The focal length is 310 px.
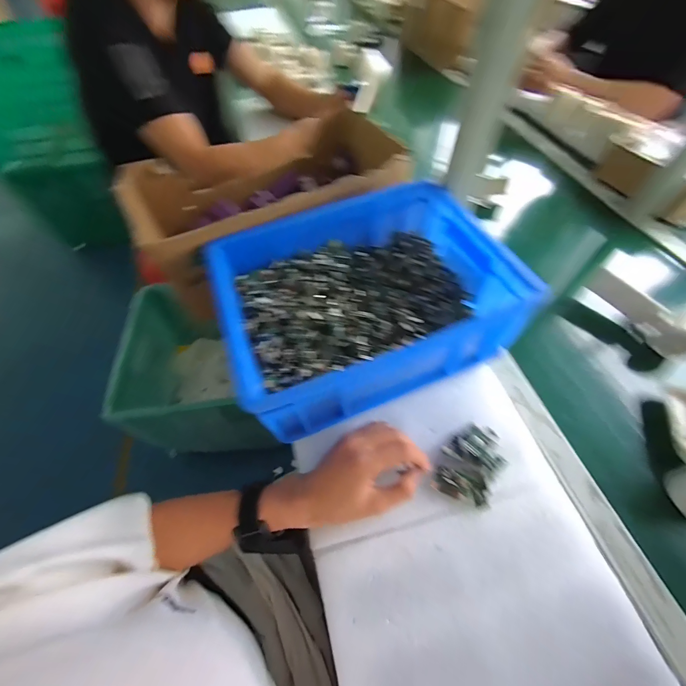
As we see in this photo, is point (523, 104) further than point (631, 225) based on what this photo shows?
Yes

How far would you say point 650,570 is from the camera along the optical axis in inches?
12.62

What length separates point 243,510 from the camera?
31.9cm

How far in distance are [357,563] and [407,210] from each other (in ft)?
1.518

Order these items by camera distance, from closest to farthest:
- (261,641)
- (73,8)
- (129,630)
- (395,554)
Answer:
(129,630), (395,554), (261,641), (73,8)

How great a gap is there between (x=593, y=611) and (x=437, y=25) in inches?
64.97

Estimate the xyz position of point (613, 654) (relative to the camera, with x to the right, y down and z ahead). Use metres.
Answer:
(0.229, 0.264, 0.262)

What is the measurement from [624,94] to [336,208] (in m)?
0.918

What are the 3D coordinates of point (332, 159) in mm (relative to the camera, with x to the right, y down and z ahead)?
(-22, -382, 645)

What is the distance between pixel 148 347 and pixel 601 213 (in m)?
1.286

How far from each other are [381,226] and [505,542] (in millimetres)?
433

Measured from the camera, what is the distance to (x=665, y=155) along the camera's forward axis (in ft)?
1.917

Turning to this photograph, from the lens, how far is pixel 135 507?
11.67 inches

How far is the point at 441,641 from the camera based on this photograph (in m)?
0.278

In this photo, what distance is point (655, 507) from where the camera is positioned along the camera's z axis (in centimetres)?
36.3

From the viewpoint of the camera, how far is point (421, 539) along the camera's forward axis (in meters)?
0.317

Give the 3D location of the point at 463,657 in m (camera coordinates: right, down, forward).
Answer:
(0.105, 0.275, 0.272)

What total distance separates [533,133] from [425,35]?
696 mm

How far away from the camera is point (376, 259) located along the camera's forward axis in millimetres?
481

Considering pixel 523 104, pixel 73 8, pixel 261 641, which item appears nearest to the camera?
pixel 261 641

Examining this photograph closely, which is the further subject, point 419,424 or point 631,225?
point 631,225

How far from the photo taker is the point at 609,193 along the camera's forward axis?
2.275 ft

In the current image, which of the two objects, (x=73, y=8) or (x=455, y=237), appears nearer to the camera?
(x=455, y=237)
